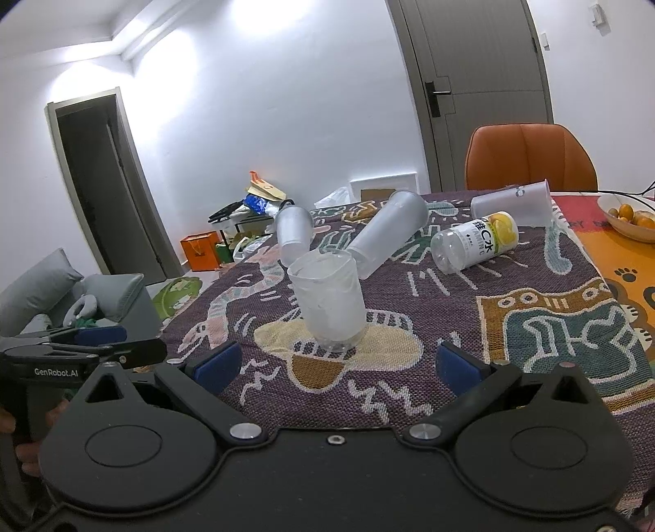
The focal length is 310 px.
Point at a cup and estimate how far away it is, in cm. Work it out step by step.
Position in the image: (403, 215)
Edge pixels: (372, 218), (399, 247)
Apparent span = √((399 − 372)² + (247 − 218)²) = 40 px
Actual span ≈ 6.5 cm
Depth = focal length × actual span / apparent span = 310 × 6.5 / 40 = 50.4 cm
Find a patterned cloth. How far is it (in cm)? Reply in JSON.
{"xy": [537, 307], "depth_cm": 29.3}
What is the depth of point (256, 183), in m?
2.154
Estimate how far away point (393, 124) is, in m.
1.744
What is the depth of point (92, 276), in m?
1.602
